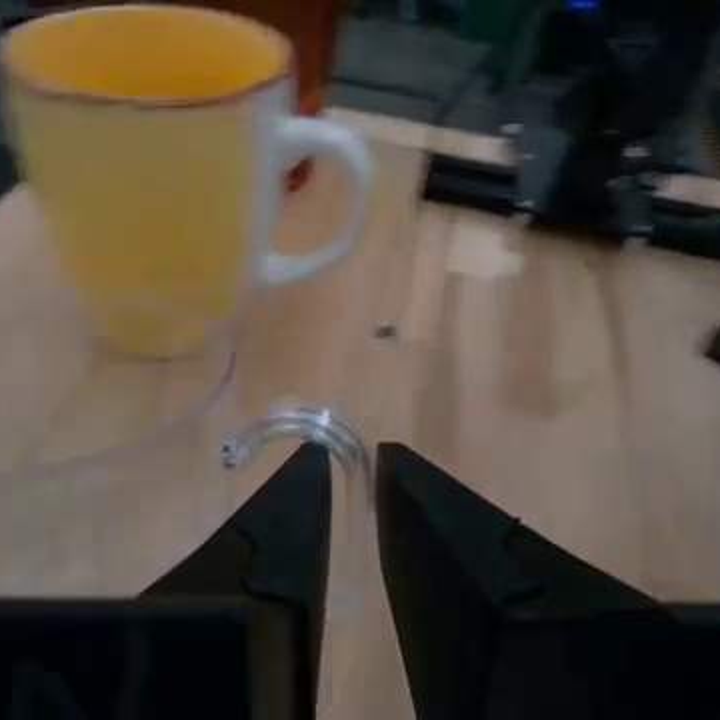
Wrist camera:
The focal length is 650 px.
Q: If a cursor that belongs on the white handle sat on the mug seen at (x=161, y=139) instead, which way would it be off, right or left?
A: left
Q: If you walked around to the far side and faced the camera, would the white handle be on your left or right relative to the mug?
A: left
